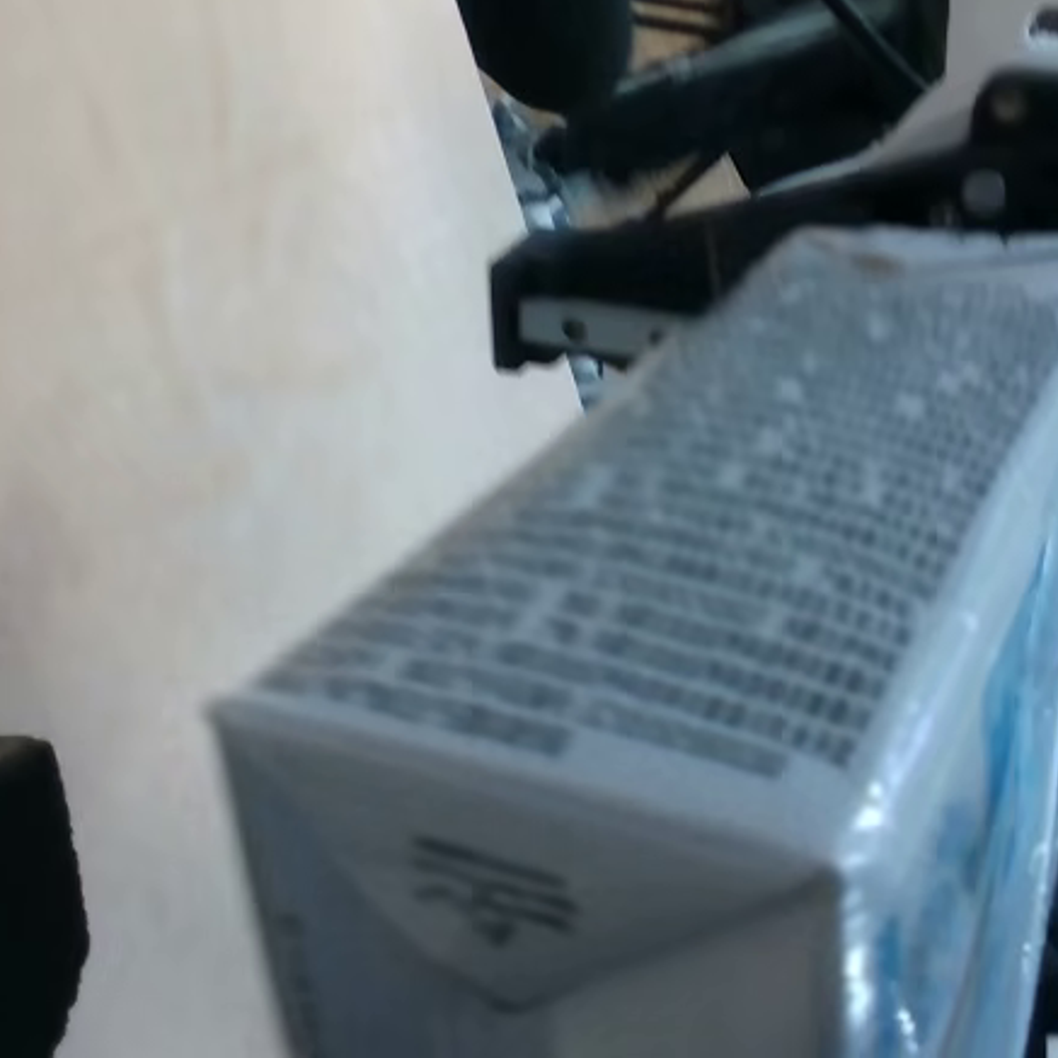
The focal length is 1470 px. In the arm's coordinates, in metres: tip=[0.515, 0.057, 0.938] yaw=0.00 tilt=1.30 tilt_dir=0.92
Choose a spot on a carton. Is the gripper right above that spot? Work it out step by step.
Carton: at (773, 599)
Spot straight below the gripper: left of the image
Gap right in the image ~ -0.031 m (measured in the arm's xy plane; from this camera angle, the point appears right of the landing spot)
Gap up in the image ~ 0.005 m
Image right, in the arm's axes = (cos(yaw), sin(yaw)) = (cos(0.00), sin(0.00)) = (1.000, 0.000)
Image up, in the arm's axes = (-sin(yaw), cos(yaw)) = (0.000, 1.000)
Move = gap right * image right + gap up * image up = -0.031 * (1.000, 0.000) + 0.005 * (0.000, 1.000) = (-0.031, 0.005) m
Target = tip + move = (0.515, 0.057) + (-0.031, 0.005) = (0.484, 0.062) m
Distance to move = sqrt((-0.031)**2 + 0.005**2) = 0.031 m
Lined up (within 0.02 m)? 0.031 >= 0.02, so no
